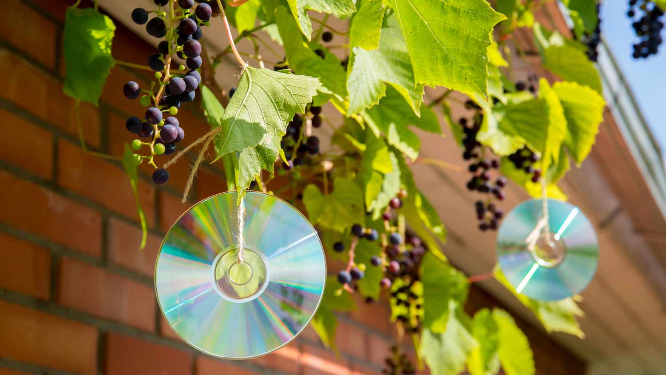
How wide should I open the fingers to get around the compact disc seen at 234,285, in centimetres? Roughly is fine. Looks like 12 centimetres.
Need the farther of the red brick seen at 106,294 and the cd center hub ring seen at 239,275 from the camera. The red brick lies farther out.
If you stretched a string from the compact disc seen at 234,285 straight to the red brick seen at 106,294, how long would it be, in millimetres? Estimated: 343 millimetres.
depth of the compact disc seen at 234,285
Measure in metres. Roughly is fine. I'd estimate 0.78 metres.
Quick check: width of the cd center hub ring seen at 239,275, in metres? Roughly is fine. That'd be about 0.04 metres.
